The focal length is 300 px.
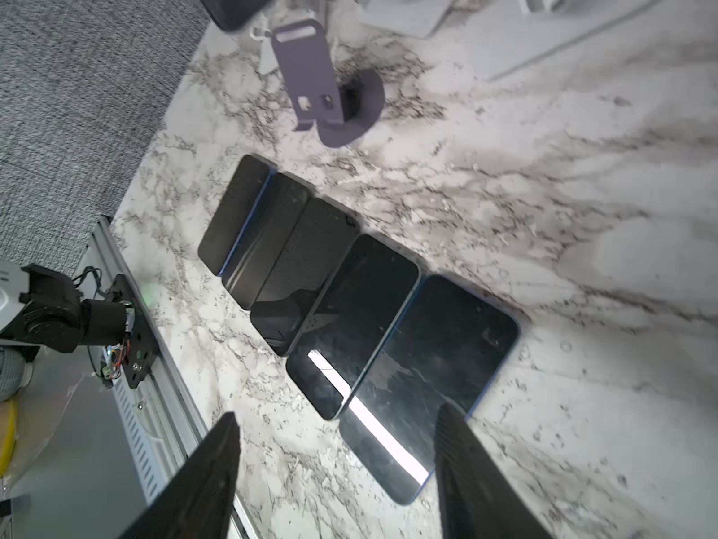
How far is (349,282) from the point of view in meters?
0.273

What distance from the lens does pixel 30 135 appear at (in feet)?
1.516

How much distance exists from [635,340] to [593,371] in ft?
0.086

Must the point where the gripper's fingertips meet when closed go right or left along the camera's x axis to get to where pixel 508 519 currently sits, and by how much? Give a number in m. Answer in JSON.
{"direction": "right", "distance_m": 0.042}

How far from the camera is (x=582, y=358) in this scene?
7.96 inches

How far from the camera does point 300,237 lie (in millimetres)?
309

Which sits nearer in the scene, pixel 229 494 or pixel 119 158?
pixel 229 494

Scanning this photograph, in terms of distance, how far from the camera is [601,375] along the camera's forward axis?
196 mm

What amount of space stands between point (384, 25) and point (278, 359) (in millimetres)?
344

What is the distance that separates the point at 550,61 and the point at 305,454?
35.7cm

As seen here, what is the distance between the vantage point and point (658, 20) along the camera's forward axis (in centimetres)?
21.9

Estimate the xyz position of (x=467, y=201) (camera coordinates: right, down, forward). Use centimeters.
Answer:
(8.4, -5.1, 25.1)

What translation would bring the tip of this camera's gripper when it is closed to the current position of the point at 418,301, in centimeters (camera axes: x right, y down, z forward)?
(5.8, -2.4, 14.8)

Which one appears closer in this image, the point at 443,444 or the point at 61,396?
the point at 443,444

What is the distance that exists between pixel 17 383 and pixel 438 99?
932 millimetres

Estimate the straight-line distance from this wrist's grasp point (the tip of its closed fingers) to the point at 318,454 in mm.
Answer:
198

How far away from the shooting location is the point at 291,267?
1.006ft

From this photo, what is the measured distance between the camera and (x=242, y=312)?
337 mm

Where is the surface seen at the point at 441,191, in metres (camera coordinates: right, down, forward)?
(0.067, -0.062, 0.262)

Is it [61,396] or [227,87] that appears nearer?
[227,87]

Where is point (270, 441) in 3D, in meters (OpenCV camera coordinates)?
(-0.086, 0.154, 0.286)

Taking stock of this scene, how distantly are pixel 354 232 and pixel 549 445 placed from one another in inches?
7.59

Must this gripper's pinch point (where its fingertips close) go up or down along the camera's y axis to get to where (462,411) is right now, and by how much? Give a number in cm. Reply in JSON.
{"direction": "down", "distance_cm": 4.1}

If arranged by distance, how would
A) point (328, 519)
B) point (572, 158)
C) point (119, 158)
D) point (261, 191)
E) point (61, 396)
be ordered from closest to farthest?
point (572, 158), point (328, 519), point (261, 191), point (61, 396), point (119, 158)

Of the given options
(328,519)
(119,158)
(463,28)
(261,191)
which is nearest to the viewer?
(328,519)

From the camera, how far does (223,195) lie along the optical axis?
0.400 m

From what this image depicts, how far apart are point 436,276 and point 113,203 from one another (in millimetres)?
723
